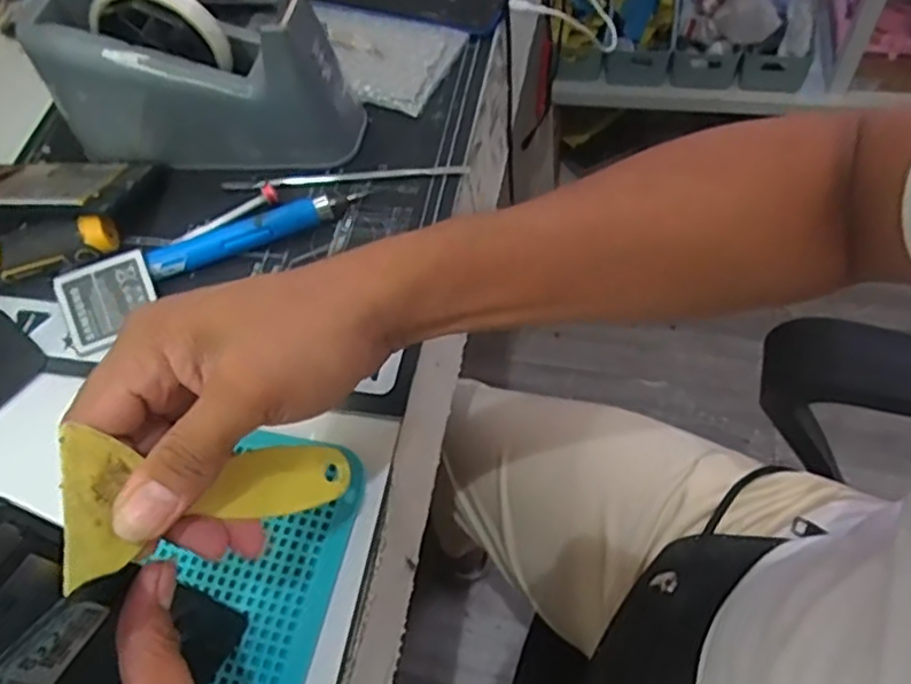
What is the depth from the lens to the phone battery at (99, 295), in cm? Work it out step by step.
Edges: (64, 318), (154, 287)
True size across the view ≈ 5.8 cm
Apparent size = √((154 - 64)² + (318 - 287)²) = 95 px
Focal length ≈ 720 px
Distance = focal length × true size / apparent size = 720 × 5.8 / 95 = 44.0 cm
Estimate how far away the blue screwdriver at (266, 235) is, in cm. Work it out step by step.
Edges: (148, 268), (364, 194)
True size across the view ≈ 14.5 cm
Apparent size = √((364 - 148)² + (268 - 194)²) = 228 px
Distance = focal length × true size / apparent size = 720 × 14.5 / 228 = 45.8 cm
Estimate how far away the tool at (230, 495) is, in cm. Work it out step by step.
Edges: (61, 488), (350, 483)
True size across the view ≈ 11.4 cm
Apparent size = √((350 - 61)² + (488 - 483)²) = 289 px
Distance = focal length × true size / apparent size = 720 × 11.4 / 289 = 28.4 cm
